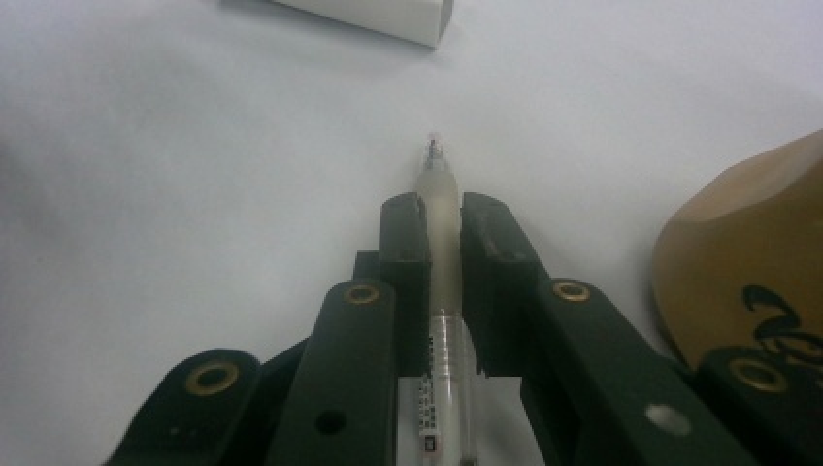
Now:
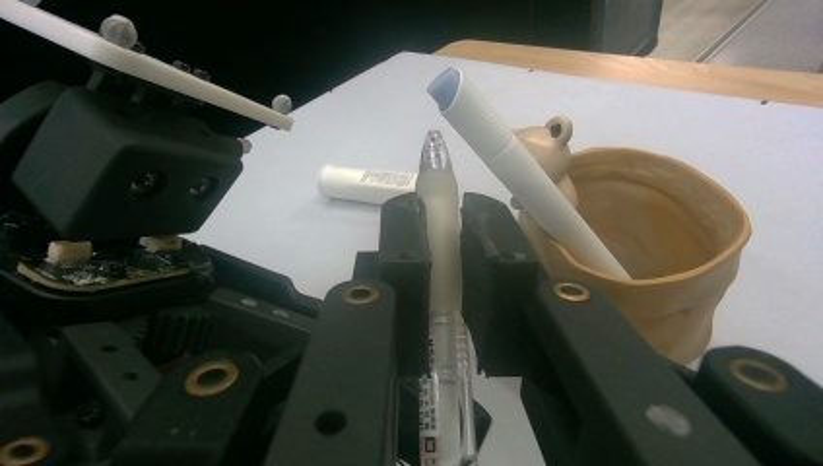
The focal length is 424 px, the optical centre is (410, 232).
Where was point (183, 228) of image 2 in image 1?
moved
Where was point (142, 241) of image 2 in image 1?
out of view
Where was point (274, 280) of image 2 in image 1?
moved
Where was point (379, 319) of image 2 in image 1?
on the gripper
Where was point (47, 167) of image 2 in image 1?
out of view
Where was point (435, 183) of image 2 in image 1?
moved
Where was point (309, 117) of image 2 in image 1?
out of view
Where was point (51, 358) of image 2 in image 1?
moved
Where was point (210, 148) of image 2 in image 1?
moved
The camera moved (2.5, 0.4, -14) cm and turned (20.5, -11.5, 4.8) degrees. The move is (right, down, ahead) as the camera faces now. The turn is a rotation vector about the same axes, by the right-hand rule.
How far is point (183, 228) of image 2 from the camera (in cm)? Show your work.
Same point in image 1: it moved, so can't triangulate
Depth by eye ≈ 13.3 cm
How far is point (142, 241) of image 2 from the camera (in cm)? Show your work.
Same point in image 1: out of view, so can't triangulate
Depth by eye ≈ 12.5 cm
